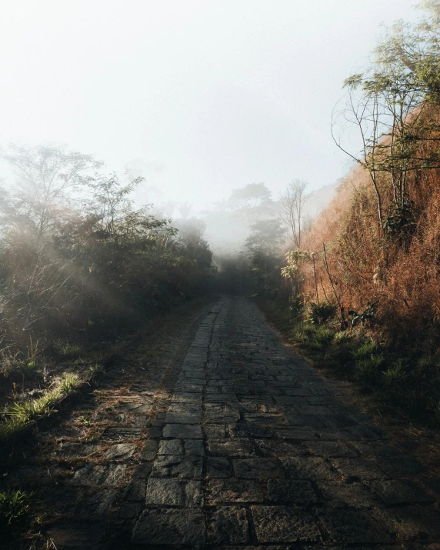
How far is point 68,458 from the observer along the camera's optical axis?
107 inches

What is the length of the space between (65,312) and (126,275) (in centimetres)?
274

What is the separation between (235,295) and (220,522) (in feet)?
104

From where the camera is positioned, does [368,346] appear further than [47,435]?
Yes

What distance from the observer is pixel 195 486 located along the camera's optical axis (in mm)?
2377

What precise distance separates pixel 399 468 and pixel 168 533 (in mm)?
2048

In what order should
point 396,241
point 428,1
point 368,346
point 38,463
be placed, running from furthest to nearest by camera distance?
point 428,1 > point 396,241 > point 368,346 > point 38,463

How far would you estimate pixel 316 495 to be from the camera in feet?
7.57

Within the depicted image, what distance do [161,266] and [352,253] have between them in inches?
340

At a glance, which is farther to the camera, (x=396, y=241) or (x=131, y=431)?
(x=396, y=241)

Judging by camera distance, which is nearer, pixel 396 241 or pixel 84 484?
pixel 84 484

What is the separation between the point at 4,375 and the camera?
4.41m

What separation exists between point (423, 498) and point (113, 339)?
6.64 metres

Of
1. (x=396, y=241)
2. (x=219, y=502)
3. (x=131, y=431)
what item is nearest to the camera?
(x=219, y=502)

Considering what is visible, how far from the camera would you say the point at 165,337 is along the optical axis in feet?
28.6

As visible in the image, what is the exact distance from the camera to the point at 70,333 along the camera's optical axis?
684 cm

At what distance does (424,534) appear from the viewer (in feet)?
6.47

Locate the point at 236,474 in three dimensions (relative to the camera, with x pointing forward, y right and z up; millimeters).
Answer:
(2549, 134, -1612)

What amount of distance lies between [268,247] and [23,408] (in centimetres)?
2584

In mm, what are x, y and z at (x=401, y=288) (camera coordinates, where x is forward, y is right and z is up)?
(5820, 3348, -242)

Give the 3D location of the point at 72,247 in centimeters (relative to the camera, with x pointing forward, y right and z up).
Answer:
(867, -406, 76)

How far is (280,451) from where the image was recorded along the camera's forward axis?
2941 millimetres

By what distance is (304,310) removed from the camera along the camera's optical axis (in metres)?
11.1
